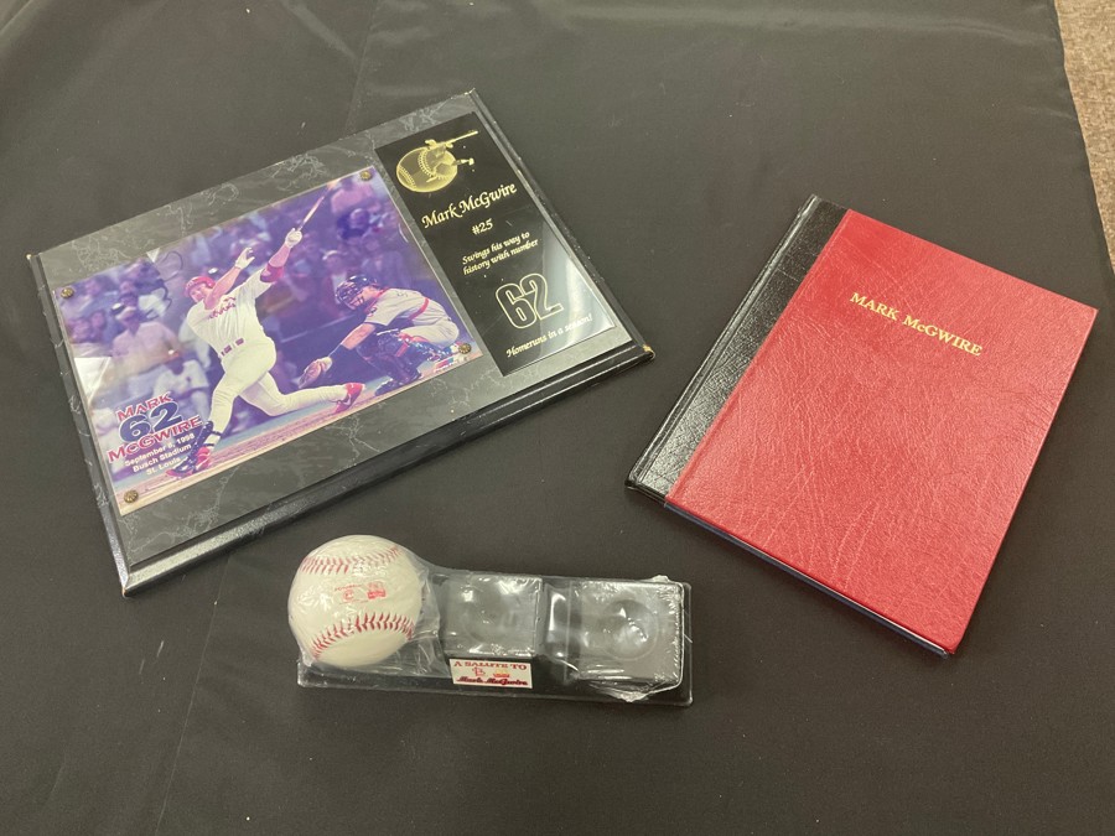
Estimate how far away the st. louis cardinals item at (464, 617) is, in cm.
52.8
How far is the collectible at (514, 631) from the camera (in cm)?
52.8
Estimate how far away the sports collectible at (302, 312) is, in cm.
68.3
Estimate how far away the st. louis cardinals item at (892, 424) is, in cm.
62.9
